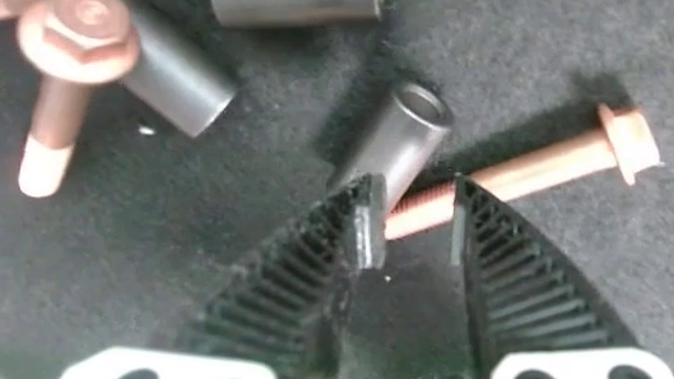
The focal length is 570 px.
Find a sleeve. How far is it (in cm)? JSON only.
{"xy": [401, 134], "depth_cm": 13.8}
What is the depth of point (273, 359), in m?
0.08
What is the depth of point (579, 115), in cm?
14.8
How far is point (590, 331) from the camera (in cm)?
8.7
